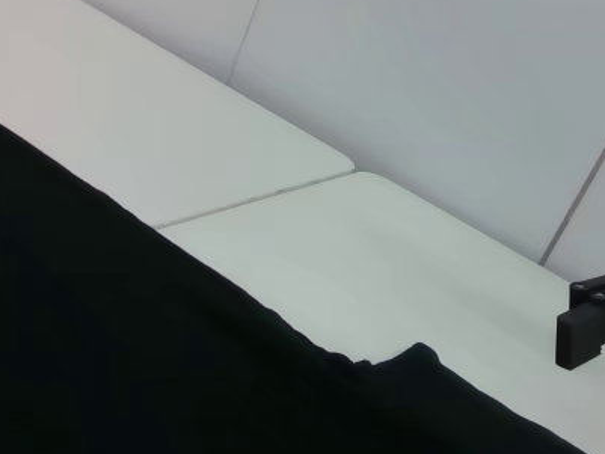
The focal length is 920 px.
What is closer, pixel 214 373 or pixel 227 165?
pixel 214 373

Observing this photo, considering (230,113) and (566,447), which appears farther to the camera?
(230,113)

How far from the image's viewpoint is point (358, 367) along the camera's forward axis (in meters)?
0.544

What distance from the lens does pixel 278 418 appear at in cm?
45.9

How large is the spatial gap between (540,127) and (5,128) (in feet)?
1.578

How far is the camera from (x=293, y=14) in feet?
3.104

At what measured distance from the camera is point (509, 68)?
864mm

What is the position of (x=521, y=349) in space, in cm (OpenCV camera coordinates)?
(16.3, 9.1, 68.3)

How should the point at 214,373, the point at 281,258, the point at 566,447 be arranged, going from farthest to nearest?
1. the point at 281,258
2. the point at 566,447
3. the point at 214,373

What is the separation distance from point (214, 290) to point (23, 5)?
0.517 meters

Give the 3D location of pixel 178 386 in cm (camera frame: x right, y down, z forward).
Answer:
(-6.1, 7.9, 45.3)

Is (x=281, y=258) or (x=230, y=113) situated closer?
(x=281, y=258)

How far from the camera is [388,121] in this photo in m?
0.924

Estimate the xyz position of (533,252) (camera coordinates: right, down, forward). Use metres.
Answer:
(0.223, 0.025, 0.885)

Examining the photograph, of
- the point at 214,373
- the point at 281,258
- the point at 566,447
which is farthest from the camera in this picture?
the point at 281,258

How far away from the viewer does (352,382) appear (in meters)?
0.523

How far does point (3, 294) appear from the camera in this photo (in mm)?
474

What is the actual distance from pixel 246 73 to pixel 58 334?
0.566 meters

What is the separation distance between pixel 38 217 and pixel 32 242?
29mm

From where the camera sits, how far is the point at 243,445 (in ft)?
1.378

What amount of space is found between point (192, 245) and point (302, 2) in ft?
1.338

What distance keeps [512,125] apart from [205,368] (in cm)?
49.8

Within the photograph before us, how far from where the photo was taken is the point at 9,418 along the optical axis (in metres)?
0.397
